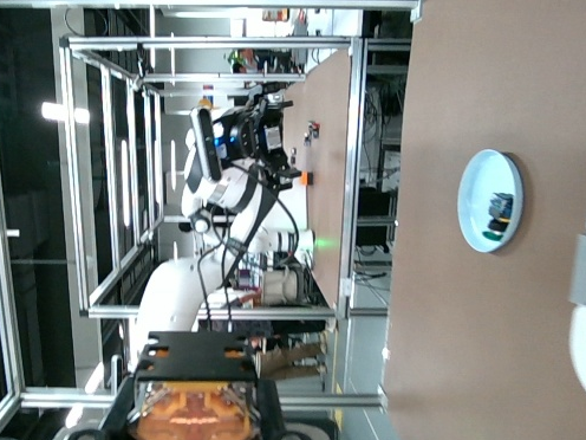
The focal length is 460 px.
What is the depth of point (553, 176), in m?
0.675
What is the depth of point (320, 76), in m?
2.487
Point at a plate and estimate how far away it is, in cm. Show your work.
Pixel: (492, 192)
Opposite edges: (483, 252), (497, 151)
Apparent span = sqrt((497 - 483)^2 + (252 - 151)^2) = 102 px
Physical span ≈ 18.0 cm
Depth = focal length * physical span / apparent span = 460 * 18.0 / 102 = 81.2 cm
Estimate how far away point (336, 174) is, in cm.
210.3
